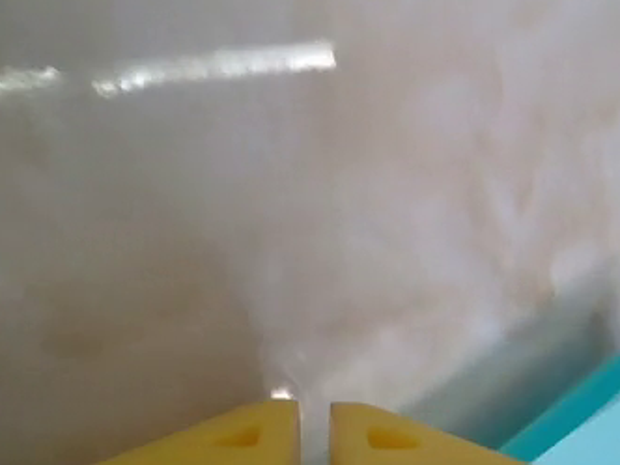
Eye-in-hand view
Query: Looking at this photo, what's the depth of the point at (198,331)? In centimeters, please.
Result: About 9.2 cm.
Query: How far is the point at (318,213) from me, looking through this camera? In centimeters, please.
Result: About 9.8 cm.
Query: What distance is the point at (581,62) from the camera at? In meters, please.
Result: About 0.120 m.
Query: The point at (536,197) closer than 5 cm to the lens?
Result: No.
